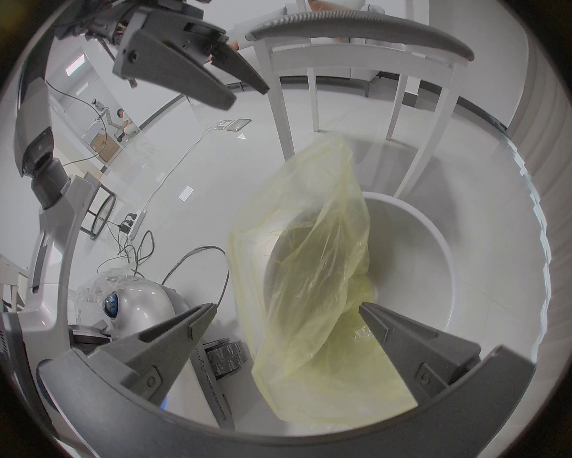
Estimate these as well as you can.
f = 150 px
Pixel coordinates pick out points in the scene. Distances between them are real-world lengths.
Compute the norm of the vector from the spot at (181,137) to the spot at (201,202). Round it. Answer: about 35 inches
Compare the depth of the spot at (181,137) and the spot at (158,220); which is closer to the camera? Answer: the spot at (158,220)
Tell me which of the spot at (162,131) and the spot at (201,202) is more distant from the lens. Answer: the spot at (162,131)
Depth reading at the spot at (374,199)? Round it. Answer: about 7 inches
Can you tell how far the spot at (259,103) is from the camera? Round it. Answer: about 38 inches
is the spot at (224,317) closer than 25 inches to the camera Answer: yes
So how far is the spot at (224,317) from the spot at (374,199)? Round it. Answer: about 18 inches
